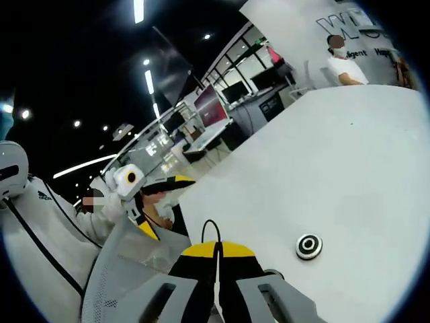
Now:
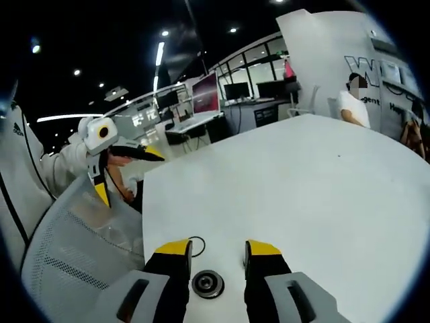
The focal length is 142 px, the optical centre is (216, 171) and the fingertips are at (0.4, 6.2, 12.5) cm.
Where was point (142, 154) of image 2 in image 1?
[173, 184]
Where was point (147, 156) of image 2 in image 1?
[178, 184]
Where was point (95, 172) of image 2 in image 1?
[136, 214]
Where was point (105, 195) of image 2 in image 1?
[152, 231]
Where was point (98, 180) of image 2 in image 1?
[140, 220]
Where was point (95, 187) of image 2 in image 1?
[140, 227]
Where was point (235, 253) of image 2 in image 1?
[285, 247]
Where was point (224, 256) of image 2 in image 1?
[275, 252]
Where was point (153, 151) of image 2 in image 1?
[182, 177]
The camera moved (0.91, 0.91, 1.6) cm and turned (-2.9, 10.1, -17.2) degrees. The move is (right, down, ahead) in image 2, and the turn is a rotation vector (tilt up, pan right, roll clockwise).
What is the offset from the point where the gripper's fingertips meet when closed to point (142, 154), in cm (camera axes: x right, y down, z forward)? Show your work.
In image 1: (173, 184)
Lens distortion: small
Without the rotation = (173, 184) rotated by (2.9, -10.1, 17.2) degrees = (143, 159)
Disparity in y = 159 - 154 = 5 px, too small to triangulate
Depth by eye ≈ 27.5 cm
Right of the camera ≈ -16.1 cm
Down from the camera ≈ -3.7 cm
From the fingertips = (right, down, depth) - fingertips = (-16.1, -3.7, 27.5) - (0.4, 6.2, 12.5) = (-16.5, -9.9, 15.0) cm
Between the fingers? no
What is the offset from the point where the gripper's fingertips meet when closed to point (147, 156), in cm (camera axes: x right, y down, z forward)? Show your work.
In image 1: (178, 184)
Lens distortion: small
Without the rotation = (178, 184) rotated by (2.9, -10.1, 17.2) degrees = (149, 161)
Disparity in y = 161 - 156 = 5 px, too small to triangulate
Depth by eye ≈ 27.9 cm
Right of the camera ≈ -14.9 cm
Down from the camera ≈ -3.3 cm
From the fingertips = (right, down, depth) - fingertips = (-14.9, -3.3, 27.9) - (0.4, 6.2, 12.5) = (-15.3, -9.5, 15.4) cm
Between the fingers? no
